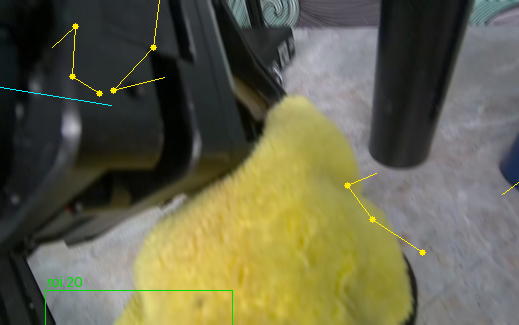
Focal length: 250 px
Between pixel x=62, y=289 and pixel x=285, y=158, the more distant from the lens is pixel x=62, y=289.
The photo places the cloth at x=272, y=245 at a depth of 5.3 cm.
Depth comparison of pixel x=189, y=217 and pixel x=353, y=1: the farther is pixel x=353, y=1.
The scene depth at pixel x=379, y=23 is 24.1 cm.
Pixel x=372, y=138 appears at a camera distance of 32.9 cm.
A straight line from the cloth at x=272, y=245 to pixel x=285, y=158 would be 2.0 cm long.
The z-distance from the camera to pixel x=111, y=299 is 29.1 cm.
